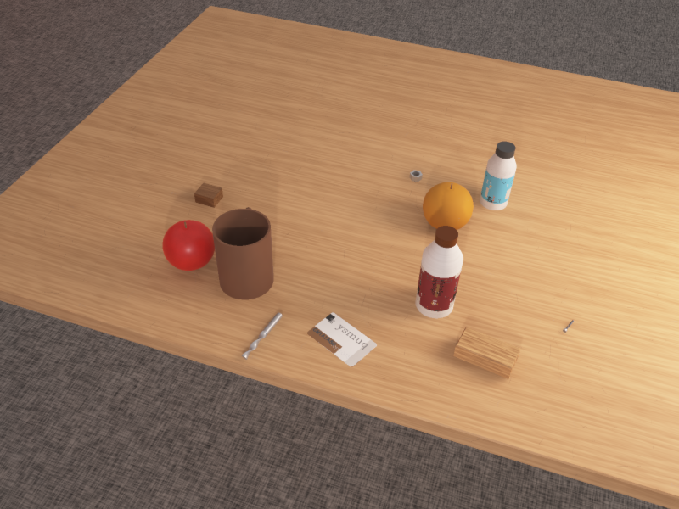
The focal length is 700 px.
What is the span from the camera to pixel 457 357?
0.953 m

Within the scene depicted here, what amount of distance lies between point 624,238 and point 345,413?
1.059 meters

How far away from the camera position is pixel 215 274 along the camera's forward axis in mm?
1057

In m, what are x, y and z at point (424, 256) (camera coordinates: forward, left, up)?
(0.950, -0.116, -0.003)

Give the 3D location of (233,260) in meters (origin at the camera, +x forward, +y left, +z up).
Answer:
(0.965, 0.146, -0.008)

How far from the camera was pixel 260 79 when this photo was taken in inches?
57.69

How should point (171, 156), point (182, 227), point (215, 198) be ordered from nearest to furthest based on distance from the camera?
point (182, 227) → point (215, 198) → point (171, 156)

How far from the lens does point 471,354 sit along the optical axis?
0.935 m

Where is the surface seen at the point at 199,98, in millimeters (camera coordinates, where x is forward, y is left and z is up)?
(1406, 281, 314)

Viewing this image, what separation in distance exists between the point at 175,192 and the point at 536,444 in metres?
0.709

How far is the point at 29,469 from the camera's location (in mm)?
1826

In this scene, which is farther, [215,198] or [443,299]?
[215,198]

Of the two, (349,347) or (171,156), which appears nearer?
(349,347)

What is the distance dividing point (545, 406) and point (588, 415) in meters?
0.055

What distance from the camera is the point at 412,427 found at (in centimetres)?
90.3

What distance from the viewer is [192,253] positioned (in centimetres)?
101.4

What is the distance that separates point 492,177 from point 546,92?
42.2 centimetres

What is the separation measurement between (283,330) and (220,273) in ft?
0.410

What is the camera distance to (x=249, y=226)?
102.4 cm

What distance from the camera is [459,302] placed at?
1028 millimetres

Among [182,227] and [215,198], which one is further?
[215,198]

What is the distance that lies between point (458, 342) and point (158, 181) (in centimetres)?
59.9

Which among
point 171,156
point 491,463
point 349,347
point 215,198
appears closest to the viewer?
point 349,347
